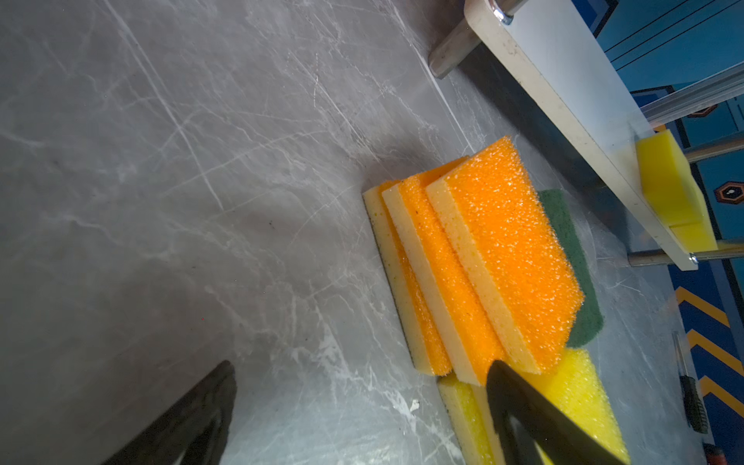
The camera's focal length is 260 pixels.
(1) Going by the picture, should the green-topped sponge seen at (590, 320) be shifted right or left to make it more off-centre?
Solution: right
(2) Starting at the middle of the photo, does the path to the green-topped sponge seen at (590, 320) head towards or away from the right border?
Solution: towards
